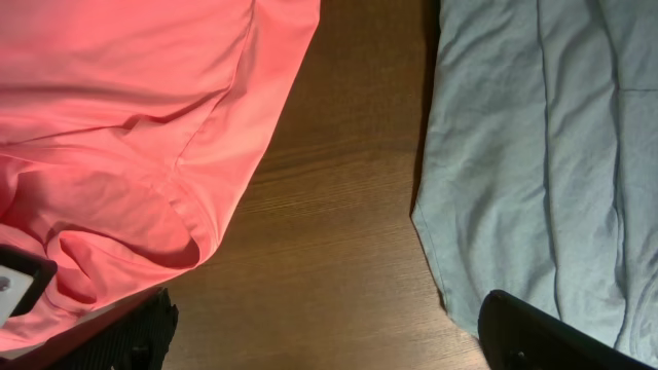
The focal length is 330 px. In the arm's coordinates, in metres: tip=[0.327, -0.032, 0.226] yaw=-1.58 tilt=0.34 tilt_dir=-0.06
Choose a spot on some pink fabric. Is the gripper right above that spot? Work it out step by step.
Pink fabric: pixel (147, 81)
Where the gripper would land: (323, 198)
Gap right in the picture ≈ -0.161 m
Gap up in the picture ≈ 0.110 m
Picture right, in the arm's axes = (cos(yaw), sin(yaw)) = (cos(-1.58), sin(-1.58)) = (-0.009, -1.000)
Picture up, in the arm's axes = (-sin(yaw), cos(yaw)) = (1.000, -0.009)
Move = gap right · picture right + gap up · picture up = -0.161 · (-0.009, -1.000) + 0.110 · (1.000, -0.009) = (0.111, 0.160) m
Target = tip + move = (0.327, -0.032) + (0.111, 0.160) = (0.438, 0.128) m
Distance to move = √(0.111² + 0.160²) = 0.195 m
Lined up (within 0.02 m)? 0.195 ≥ 0.02, so no
